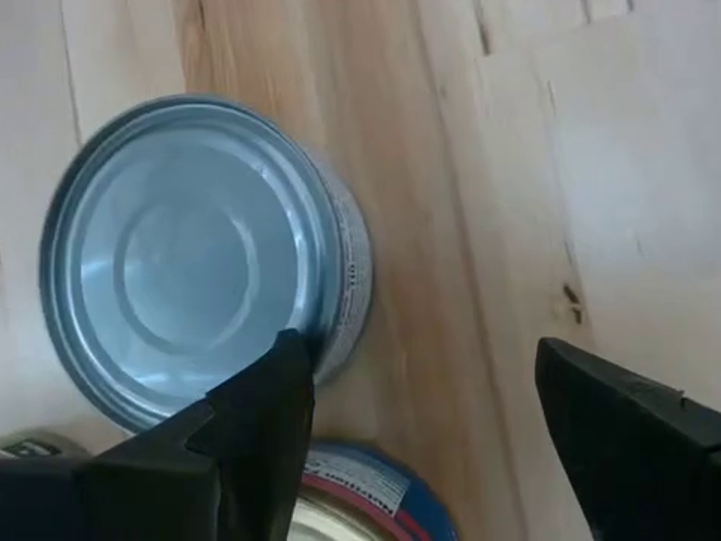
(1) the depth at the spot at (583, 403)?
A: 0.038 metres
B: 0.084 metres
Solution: B
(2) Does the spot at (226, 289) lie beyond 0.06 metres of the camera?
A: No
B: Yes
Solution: B
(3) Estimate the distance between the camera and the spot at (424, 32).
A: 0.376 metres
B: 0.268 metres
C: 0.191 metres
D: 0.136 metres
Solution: D
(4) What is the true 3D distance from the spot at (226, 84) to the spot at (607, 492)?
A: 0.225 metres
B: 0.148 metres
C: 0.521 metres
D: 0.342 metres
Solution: B
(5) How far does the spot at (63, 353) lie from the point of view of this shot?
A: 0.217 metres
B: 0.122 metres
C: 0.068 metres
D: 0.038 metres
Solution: B
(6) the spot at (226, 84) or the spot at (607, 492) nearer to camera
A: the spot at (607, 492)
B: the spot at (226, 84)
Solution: A
